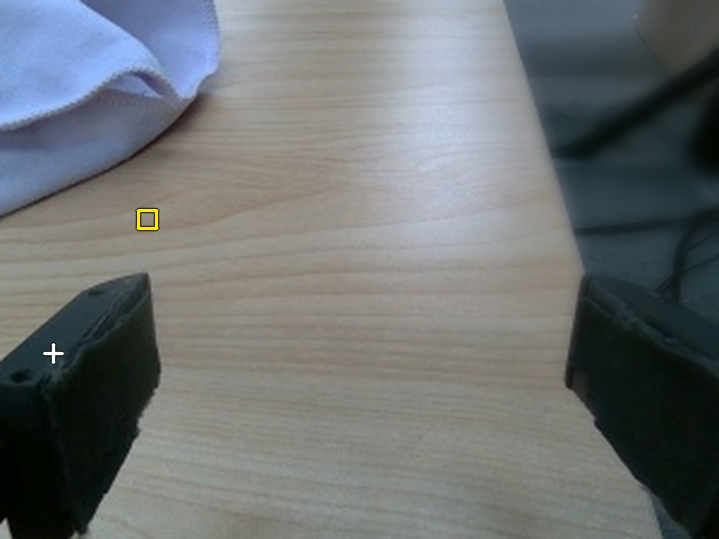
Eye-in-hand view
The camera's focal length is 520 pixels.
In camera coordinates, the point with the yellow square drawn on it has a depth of 197 mm.
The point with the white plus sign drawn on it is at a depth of 66 mm.
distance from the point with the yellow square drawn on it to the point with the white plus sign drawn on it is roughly 141 mm
